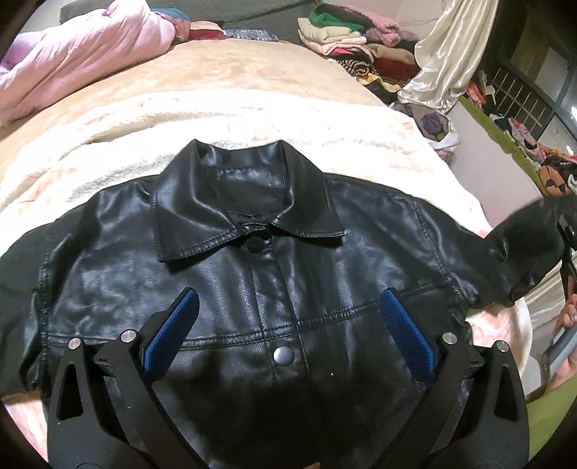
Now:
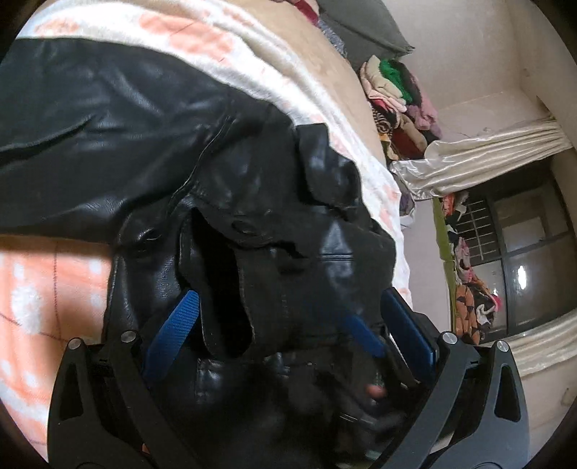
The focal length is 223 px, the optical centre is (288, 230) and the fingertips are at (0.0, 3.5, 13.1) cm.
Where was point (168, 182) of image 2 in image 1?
[29, 343]
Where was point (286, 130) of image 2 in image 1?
[130, 200]
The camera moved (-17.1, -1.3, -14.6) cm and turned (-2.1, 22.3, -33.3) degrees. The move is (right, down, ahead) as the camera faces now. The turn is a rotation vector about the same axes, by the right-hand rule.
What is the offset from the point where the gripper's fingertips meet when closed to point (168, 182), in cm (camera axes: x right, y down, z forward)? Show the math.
Match in image 1: (29, 343)
Lens distortion: too large to triangulate
Estimated depth ≈ 11.9 cm
Right of the camera ≈ -7.3 cm
Down from the camera ≈ -2.9 cm
From the fingertips = (right, down, depth) - fingertips = (-7.3, -2.9, 11.9) - (0.0, 3.5, 13.1) = (-7.3, -6.4, -1.2) cm
If I closed now, would that point be between the fingertips? no
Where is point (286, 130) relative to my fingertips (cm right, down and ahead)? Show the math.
Match in image 1: (130, 200)
Lens distortion: too large to triangulate
Estimated depth ≈ 25.1 cm
Right of the camera ≈ -0.2 cm
Down from the camera ≈ -12.1 cm
From the fingertips = (right, down, depth) - fingertips = (-0.2, -12.1, 25.1) - (0.0, 3.5, 13.1) = (-0.2, -15.6, 12.0) cm
If I closed now, would that point be between the fingertips? no
